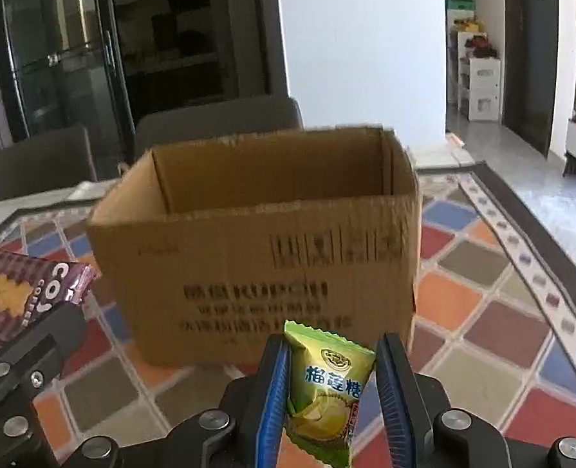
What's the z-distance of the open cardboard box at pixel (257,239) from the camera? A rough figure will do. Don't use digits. Twenty-five centimetres
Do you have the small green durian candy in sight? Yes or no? Yes
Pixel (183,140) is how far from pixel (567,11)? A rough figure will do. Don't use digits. Two hundred forty-eight centimetres
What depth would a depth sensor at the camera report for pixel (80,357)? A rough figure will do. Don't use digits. Thirty-five centimetres
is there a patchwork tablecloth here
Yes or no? Yes
